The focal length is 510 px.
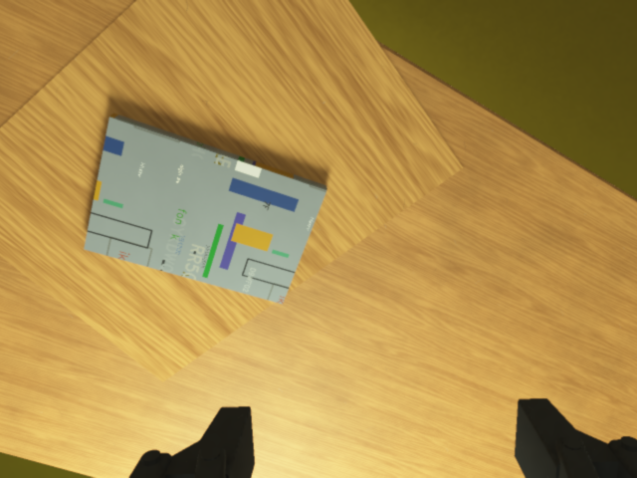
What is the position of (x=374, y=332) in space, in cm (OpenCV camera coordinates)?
(5.7, 9.4, 50.9)

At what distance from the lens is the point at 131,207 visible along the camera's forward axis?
17.11 inches

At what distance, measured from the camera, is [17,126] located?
41.4 cm

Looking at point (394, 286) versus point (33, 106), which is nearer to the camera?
point (33, 106)

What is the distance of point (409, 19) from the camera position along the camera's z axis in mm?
1207

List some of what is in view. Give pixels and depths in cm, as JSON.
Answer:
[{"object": "book", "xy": [199, 211], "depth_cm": 43.7}]

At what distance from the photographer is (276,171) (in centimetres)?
42.4

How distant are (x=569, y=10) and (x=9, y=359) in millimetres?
1330

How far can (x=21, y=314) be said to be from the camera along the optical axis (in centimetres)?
49.0

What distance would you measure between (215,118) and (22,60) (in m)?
0.142

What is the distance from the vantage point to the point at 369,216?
1.484 ft

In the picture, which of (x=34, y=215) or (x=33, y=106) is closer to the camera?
(x=33, y=106)

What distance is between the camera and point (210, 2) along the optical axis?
1.233 feet

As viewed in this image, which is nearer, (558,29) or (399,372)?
(399,372)

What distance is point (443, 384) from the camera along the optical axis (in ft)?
1.779

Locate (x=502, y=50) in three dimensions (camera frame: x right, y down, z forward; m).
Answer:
(0.462, -0.474, 1.239)

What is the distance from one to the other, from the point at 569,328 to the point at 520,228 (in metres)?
0.138

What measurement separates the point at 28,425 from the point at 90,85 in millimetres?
367
